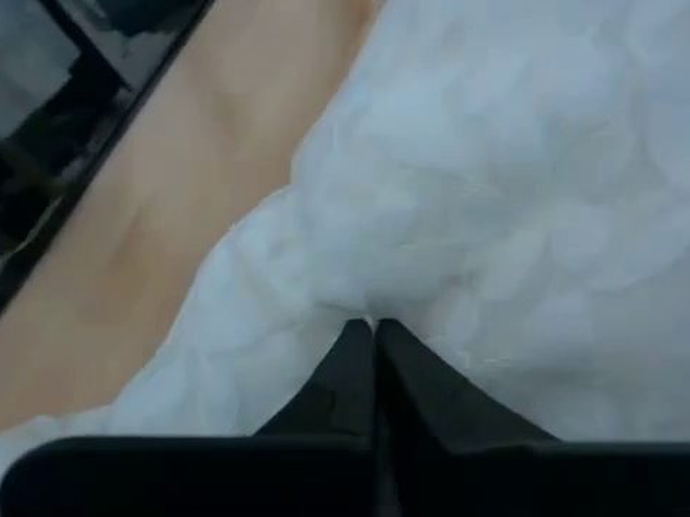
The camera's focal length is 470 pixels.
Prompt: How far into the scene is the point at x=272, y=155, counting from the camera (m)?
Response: about 0.205 meters

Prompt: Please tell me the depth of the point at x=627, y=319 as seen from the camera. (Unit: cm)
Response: about 10.5 centimeters

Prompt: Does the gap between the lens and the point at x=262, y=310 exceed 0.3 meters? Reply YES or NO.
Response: NO

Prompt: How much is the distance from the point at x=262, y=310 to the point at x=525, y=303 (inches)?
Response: about 3.0 inches

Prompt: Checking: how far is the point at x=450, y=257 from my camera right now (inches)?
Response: about 5.1 inches

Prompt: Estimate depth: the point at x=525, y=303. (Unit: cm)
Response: about 11.5 centimeters

